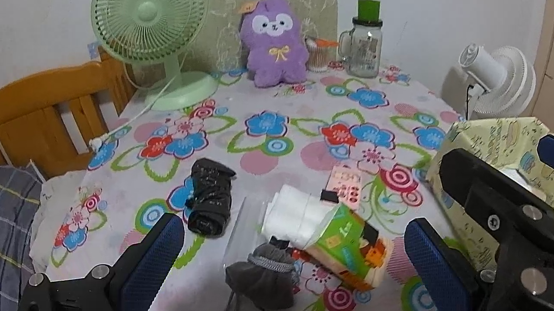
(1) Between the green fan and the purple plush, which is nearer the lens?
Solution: green fan
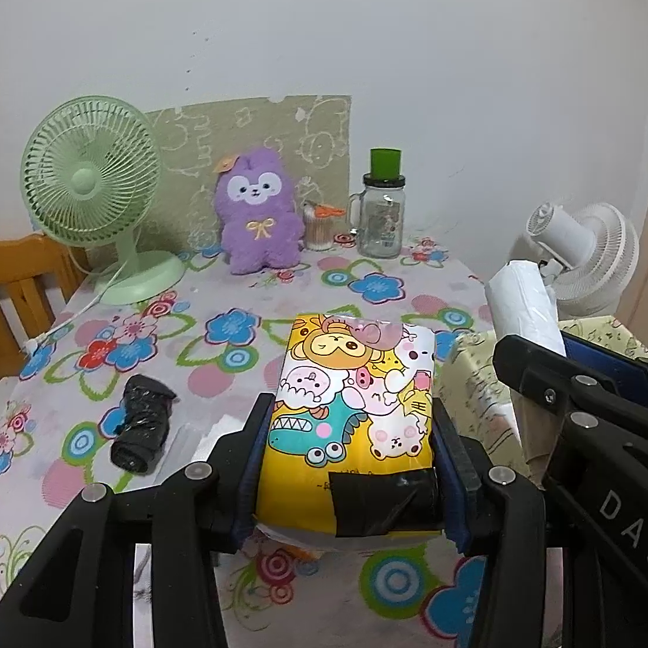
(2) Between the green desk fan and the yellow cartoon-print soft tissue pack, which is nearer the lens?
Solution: yellow cartoon-print soft tissue pack
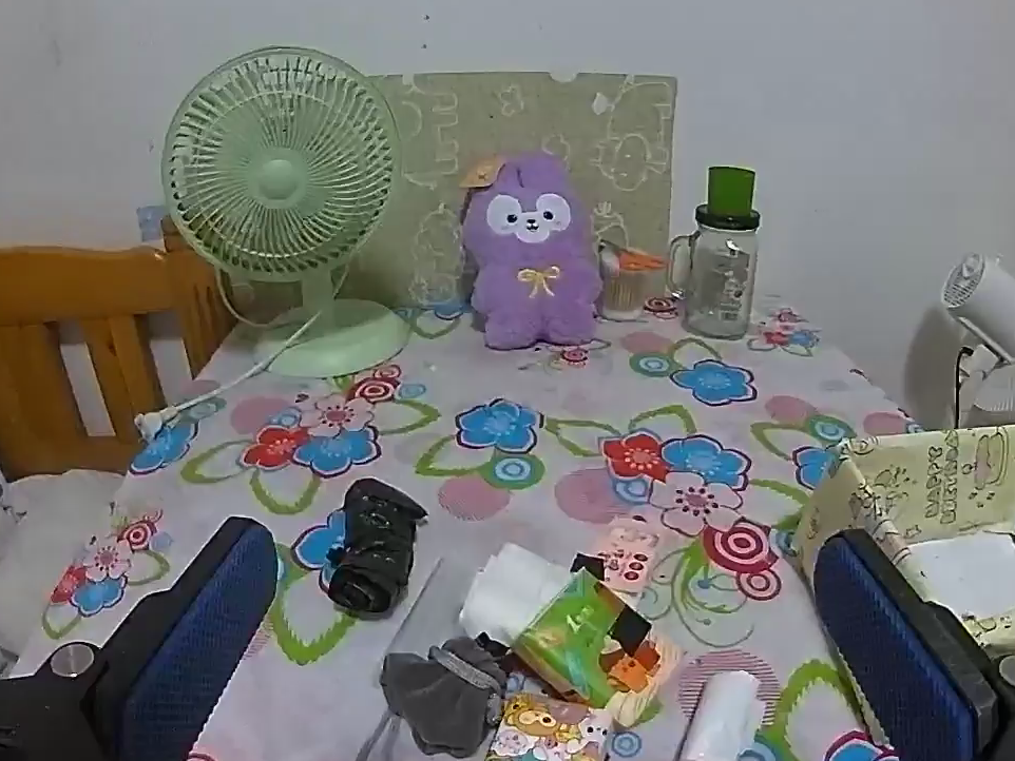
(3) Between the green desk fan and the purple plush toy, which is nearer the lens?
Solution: green desk fan
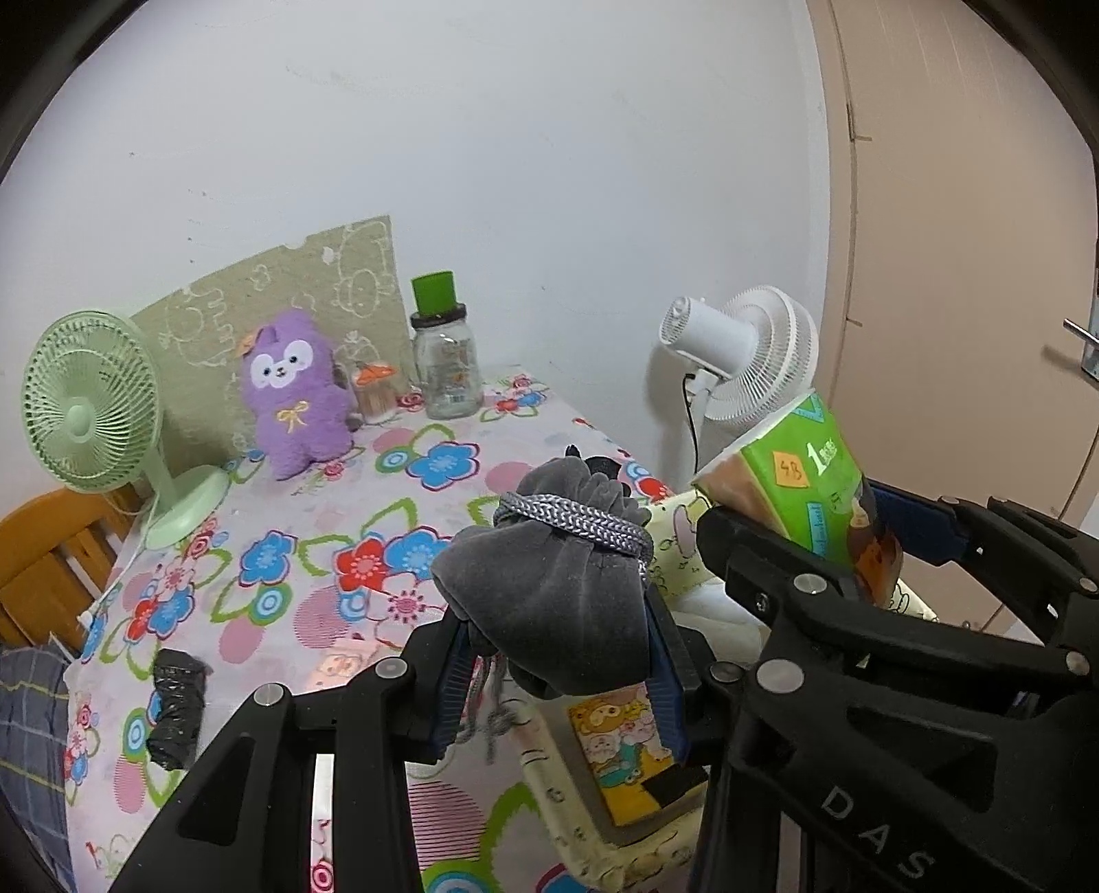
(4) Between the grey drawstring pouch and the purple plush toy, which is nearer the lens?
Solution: grey drawstring pouch
